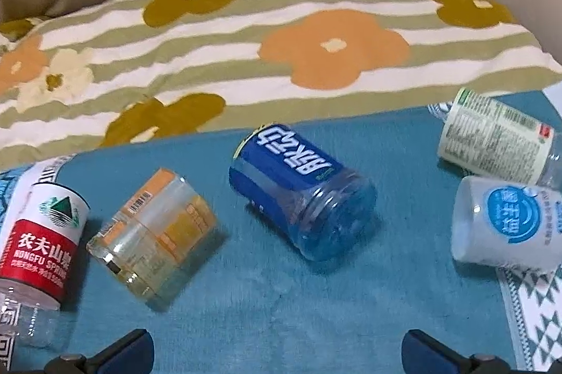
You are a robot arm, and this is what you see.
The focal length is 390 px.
**After mirroring the image top-to-bottom, which would appear higher, the pale green labelled cup at <503, 145> or the blue round logo?**
the blue round logo

**If only the left half of the picture were blacked out, would the blue round logo be mostly blacked out too?**
no

**Pushing the blue translucent cup at <300, 192> in a straight line until it touches the blue round logo: which way does the blue translucent cup at <300, 192> travel in the camera's view, left or right?**
right

**A cursor meant for the blue translucent cup at <300, 192> was placed on the pale green labelled cup at <503, 145> by mistake. Which direction, as seen in this photo, corrects it: left or right?**
left

